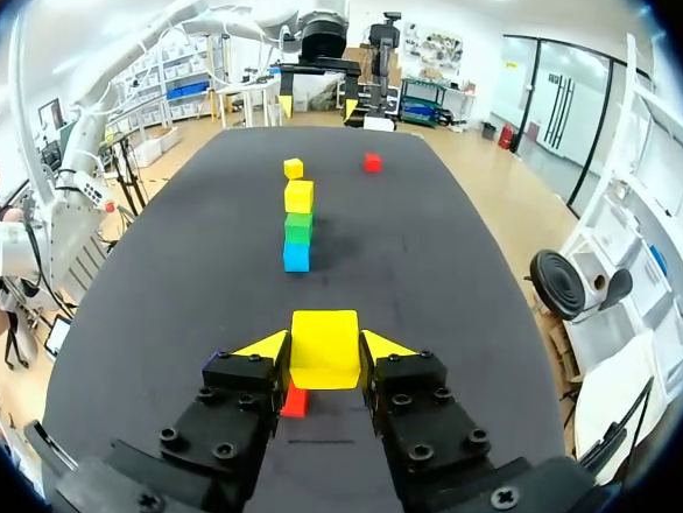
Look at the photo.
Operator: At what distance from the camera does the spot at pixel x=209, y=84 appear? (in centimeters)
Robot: 309.2 centimeters
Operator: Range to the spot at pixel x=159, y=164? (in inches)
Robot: 85.9 inches
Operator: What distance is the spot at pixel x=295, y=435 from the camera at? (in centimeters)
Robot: 17.3 centimeters
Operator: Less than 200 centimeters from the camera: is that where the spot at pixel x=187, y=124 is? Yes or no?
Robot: no
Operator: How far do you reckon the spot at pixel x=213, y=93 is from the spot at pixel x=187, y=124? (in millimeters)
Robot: 735 millimeters
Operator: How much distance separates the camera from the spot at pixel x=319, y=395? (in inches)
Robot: 8.0 inches
